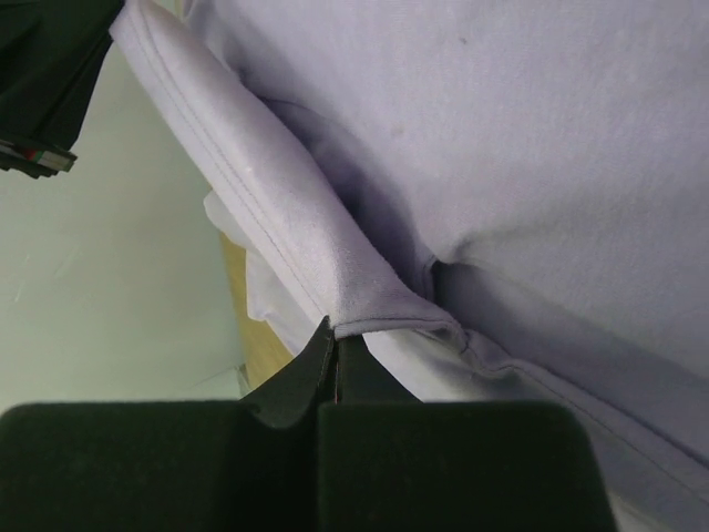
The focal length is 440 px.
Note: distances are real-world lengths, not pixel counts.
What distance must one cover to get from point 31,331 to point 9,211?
13.9cm

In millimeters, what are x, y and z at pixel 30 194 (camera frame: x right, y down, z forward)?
(-322, -73, 423)

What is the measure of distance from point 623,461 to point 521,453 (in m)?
0.090

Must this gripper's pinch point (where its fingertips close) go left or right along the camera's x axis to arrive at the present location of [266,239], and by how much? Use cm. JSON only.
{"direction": "left", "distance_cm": 2.9}

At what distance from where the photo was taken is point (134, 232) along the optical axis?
0.487 metres

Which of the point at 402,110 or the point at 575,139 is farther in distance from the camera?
the point at 402,110

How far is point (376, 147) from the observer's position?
0.156 m

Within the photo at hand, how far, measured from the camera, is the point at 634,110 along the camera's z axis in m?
0.080

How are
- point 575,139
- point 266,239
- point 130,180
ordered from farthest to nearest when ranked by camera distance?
point 130,180 → point 266,239 → point 575,139

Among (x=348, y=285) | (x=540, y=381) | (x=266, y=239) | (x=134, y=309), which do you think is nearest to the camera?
(x=540, y=381)

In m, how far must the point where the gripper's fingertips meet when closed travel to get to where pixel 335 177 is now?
0.068

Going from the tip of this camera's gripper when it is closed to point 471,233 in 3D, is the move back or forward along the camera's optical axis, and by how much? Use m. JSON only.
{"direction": "back", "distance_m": 0.028}

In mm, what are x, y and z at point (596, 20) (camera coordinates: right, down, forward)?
(45, -47, 81)

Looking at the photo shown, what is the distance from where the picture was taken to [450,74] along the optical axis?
0.117m

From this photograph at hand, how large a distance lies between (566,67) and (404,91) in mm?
56

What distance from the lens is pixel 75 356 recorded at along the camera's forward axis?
51.0 centimetres

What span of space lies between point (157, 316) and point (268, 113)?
1.433 feet

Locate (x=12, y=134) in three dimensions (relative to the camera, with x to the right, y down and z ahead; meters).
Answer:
(-0.155, -0.060, 0.193)

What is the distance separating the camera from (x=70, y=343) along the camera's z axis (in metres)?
0.501

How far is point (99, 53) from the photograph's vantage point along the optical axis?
0.674ft

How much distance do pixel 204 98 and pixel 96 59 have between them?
7.9cm

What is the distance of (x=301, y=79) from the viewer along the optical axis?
18.9 cm

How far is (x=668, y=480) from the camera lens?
0.092 metres

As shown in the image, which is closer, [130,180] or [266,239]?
[266,239]

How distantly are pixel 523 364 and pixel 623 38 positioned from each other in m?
0.080

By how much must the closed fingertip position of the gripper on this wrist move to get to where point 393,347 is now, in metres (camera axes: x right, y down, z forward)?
(0.020, 0.010, 0.016)

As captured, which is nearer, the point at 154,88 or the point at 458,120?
the point at 458,120
